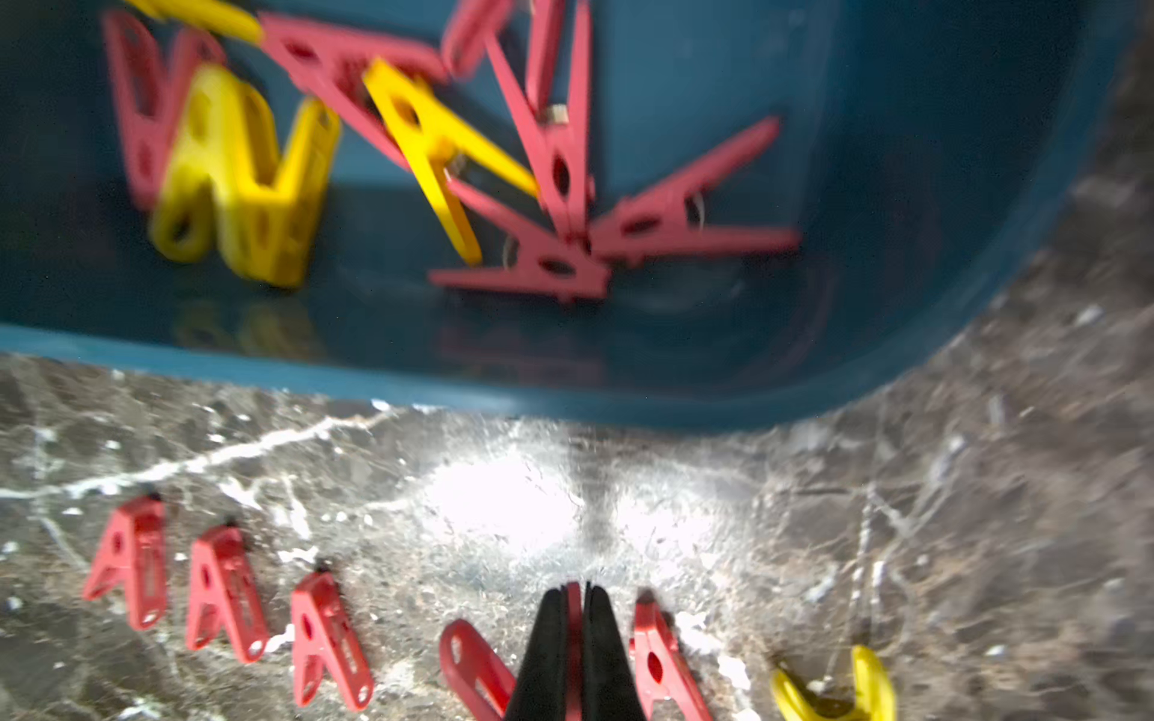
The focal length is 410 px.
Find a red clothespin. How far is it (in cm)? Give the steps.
Position in the image: (473, 667)
Endpoints: (453, 690), (496, 655)
Size in the image = sqrt((496 - 453)^2 + (690 - 655)^2) = 55 px
Physical size ≈ 1.2 cm
Distance = focal length * physical size / size in the image = 410 * 1.2 / 55 = 8.9 cm
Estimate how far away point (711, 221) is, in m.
0.118
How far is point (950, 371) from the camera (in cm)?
12.0
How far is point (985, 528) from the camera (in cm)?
12.7
